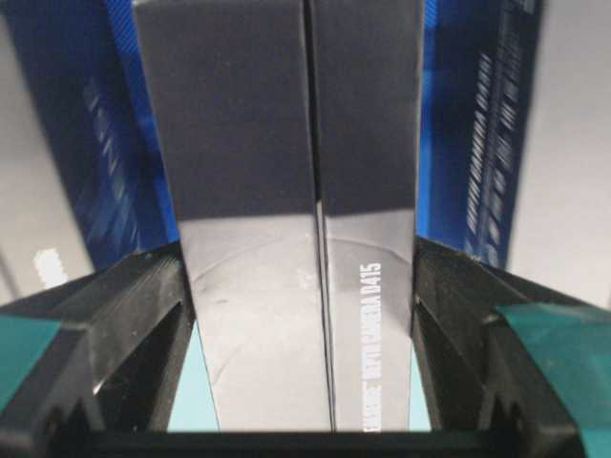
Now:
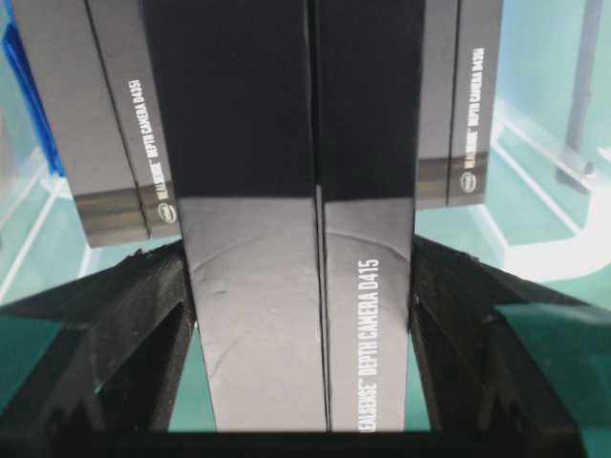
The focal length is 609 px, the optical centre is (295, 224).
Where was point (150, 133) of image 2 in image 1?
hidden
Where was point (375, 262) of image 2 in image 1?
moved
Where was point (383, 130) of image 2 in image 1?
moved
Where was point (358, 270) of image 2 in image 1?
moved
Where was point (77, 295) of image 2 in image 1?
on the gripper
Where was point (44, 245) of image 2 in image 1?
out of view
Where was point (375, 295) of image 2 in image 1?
moved
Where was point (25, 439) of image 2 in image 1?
on the gripper
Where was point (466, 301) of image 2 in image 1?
on the gripper
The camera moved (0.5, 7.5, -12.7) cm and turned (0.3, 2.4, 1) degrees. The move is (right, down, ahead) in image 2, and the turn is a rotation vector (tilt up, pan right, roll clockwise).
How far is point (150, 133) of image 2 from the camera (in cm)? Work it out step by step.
In image 1: hidden, so can't triangulate
Depth ≈ 28.8 cm
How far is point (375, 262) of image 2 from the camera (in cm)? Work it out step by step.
In image 1: it moved, so can't triangulate
Depth ≈ 14.1 cm
